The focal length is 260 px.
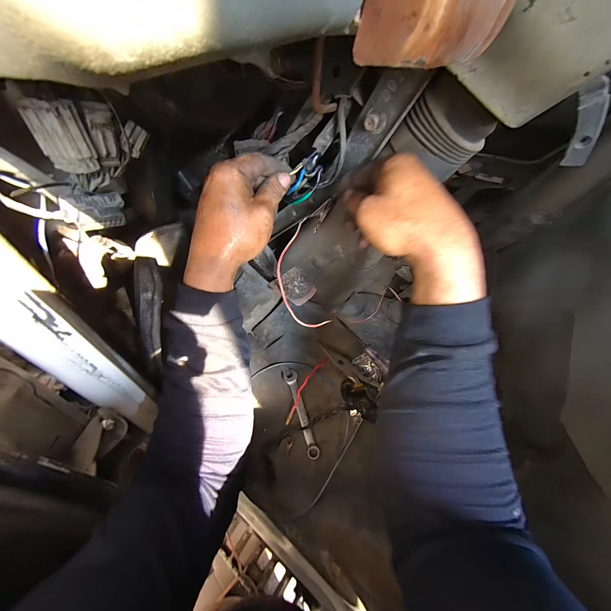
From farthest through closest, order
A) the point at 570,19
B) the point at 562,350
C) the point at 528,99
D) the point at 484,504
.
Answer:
the point at 562,350
the point at 484,504
the point at 528,99
the point at 570,19

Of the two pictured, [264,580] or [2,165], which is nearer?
[2,165]

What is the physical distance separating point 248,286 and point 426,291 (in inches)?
13.51

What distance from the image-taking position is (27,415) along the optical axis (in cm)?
26.1

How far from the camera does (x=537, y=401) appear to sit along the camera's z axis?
0.32m

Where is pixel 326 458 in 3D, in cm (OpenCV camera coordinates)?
(2.8, 20.3, 34.4)

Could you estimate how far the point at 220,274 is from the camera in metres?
0.24

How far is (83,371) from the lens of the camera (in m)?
0.25

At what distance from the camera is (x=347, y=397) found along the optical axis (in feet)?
1.22

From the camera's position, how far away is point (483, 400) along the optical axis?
0.666 ft

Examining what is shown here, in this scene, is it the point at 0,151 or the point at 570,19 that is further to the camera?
the point at 0,151

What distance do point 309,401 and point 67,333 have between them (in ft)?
0.97

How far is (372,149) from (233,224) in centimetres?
16.7

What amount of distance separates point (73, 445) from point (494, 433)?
0.45 meters

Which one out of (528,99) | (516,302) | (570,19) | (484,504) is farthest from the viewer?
(516,302)

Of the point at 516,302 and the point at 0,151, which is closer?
the point at 0,151

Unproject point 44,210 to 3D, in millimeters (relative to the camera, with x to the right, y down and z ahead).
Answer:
(-225, -82, 224)

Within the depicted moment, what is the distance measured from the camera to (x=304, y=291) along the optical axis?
0.35 metres

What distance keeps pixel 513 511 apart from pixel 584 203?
1.378ft

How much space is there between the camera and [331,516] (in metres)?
0.30

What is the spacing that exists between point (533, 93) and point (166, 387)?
0.38 meters

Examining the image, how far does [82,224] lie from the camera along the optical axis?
0.22m

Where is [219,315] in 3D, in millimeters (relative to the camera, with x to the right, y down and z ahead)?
(-83, 10, 249)
